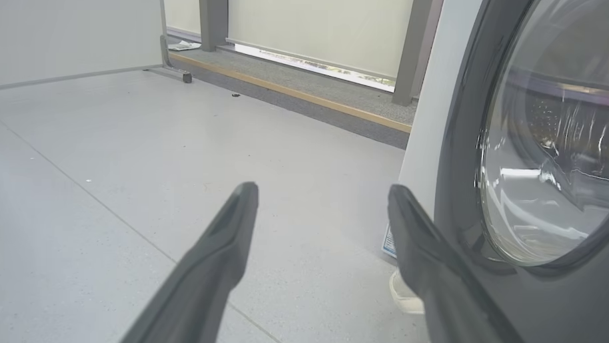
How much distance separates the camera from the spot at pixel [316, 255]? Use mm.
762 mm
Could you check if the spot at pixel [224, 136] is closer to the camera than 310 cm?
yes
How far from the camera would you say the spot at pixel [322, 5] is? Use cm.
155.8 cm
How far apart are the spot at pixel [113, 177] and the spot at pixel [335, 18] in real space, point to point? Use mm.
1165 mm
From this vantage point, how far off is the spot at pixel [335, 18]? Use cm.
154.6 cm
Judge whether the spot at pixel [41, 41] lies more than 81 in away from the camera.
no
